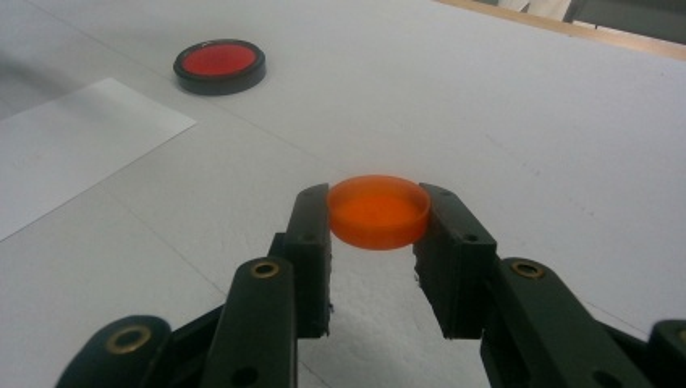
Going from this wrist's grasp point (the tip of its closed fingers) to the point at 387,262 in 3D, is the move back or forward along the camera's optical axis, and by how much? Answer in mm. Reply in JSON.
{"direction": "forward", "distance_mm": 49}

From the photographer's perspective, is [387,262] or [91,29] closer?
[387,262]

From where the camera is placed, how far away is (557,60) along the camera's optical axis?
0.992 feet

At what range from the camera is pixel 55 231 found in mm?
170

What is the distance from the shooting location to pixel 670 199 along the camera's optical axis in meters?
0.190

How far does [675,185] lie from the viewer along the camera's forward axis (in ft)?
0.650

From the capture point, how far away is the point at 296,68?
287mm

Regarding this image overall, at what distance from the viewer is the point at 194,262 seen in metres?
0.160

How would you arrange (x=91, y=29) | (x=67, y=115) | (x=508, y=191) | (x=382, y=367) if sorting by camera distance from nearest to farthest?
1. (x=382, y=367)
2. (x=508, y=191)
3. (x=67, y=115)
4. (x=91, y=29)

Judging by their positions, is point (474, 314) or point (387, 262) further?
point (387, 262)

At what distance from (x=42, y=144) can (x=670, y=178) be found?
0.376m

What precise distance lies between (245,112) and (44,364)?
0.171 metres

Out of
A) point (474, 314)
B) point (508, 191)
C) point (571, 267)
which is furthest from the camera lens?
point (508, 191)

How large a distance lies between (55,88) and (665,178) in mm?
411

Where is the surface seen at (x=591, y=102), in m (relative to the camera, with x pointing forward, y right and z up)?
(0.257, 0.184, 0.067)

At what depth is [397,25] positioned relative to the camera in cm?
35.3

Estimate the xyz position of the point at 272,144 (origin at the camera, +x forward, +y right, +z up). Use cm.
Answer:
(21.9, -4.3, 3.0)

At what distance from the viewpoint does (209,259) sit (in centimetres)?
16.1

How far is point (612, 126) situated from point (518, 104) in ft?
0.201

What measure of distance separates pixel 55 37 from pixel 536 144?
41.2cm

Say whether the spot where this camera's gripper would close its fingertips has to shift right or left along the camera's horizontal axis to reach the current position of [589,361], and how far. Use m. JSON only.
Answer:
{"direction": "right", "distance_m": 0.025}

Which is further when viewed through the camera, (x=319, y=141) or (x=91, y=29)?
(x=91, y=29)

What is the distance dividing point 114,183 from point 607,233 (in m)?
0.261

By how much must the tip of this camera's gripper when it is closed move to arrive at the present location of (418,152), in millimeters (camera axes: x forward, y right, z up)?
(103, 38, 32)

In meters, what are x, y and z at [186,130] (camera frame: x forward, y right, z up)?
(0.228, -0.101, 0.041)

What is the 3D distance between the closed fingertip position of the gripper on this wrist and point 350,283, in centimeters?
5.3

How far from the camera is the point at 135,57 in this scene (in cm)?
29.6
